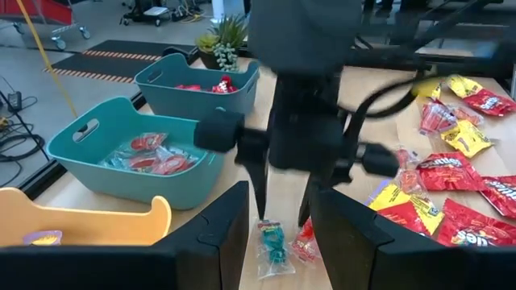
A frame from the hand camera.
The left-right offset of the darker teal bin at (185, 186) with respect to the end effector is 4 inches to the left.
The side-to-side move that centers the gripper on the red candy packet at (448, 173) is 10 inches to the right.
The remaining forward travel before the fingers are even with the yellow packet at (464, 137) is 11 inches.
Relative to the end effector, the yellow packet at (464, 137) falls on the right.
